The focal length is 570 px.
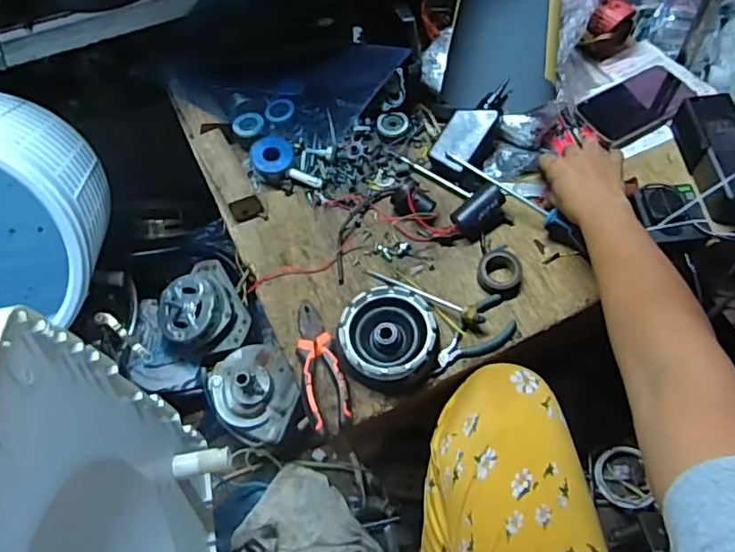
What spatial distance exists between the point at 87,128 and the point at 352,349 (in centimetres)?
63.2

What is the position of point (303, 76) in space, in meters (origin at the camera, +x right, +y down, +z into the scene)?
(-0.087, -0.270, 0.786)

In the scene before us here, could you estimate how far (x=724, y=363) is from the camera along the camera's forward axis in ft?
1.209

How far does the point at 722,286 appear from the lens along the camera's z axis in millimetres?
708

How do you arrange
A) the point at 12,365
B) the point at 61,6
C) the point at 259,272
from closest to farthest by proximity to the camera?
the point at 12,365, the point at 259,272, the point at 61,6

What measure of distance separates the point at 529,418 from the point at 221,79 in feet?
1.948

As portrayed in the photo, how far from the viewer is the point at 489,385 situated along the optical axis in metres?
0.594

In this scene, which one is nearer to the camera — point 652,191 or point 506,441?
point 506,441

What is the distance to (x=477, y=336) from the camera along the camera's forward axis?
24.86 inches

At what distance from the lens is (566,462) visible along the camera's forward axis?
552 mm

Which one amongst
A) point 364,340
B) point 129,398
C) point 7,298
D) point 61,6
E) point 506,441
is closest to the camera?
point 129,398

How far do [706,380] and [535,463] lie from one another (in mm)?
220

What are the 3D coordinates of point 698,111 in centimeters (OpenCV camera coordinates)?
(41.1, -20.4, 68.7)

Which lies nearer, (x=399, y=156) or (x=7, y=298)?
(x=399, y=156)

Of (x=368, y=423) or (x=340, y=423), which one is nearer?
(x=340, y=423)

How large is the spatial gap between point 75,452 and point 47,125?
53.8 centimetres

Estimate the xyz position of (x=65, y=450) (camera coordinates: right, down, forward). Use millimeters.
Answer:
(-202, 117, 400)

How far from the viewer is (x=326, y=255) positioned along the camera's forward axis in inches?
27.36

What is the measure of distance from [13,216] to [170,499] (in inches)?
24.81

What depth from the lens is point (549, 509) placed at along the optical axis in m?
0.525

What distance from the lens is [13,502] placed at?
328mm

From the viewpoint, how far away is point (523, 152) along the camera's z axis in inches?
28.82

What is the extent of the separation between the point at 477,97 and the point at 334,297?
313 mm
